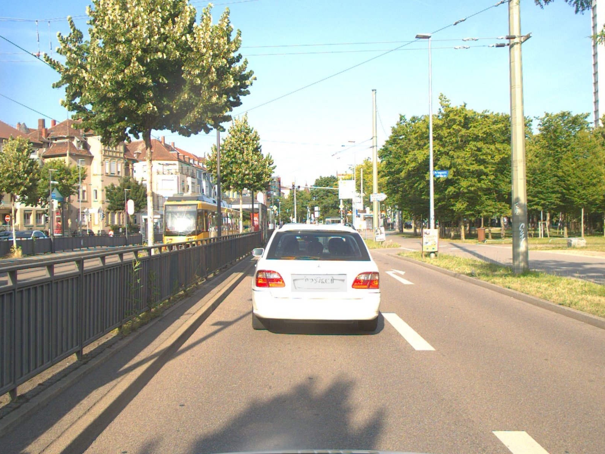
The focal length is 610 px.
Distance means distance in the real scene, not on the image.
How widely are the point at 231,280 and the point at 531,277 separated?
725 centimetres

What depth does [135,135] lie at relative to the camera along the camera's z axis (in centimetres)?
1207

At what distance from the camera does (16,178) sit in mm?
28762

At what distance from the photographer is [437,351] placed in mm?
7389

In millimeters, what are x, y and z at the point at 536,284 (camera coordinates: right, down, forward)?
(5217, 1216, 13666)

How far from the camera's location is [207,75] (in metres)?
11.1

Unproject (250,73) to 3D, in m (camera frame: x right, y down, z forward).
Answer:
(-0.99, -2.75, 11.45)

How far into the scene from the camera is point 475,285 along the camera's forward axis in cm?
1516

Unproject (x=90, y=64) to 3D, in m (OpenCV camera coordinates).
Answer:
(-3.62, -2.64, 10.39)

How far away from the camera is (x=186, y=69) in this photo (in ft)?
35.2

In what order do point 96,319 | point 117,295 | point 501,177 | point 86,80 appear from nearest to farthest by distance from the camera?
point 96,319, point 117,295, point 86,80, point 501,177

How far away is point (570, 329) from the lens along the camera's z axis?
895 centimetres

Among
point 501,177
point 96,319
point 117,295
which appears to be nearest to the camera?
point 96,319

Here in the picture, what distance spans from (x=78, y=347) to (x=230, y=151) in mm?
23626

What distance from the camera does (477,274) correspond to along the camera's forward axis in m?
15.9

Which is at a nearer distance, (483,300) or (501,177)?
(483,300)

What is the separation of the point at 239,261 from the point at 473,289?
9971 millimetres

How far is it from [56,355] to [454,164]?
4102cm

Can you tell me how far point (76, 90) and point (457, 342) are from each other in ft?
26.4

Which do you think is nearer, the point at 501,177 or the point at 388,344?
the point at 388,344

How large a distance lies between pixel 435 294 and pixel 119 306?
768cm

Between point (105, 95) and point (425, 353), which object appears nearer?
point (425, 353)

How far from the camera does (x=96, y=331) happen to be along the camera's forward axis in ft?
20.8
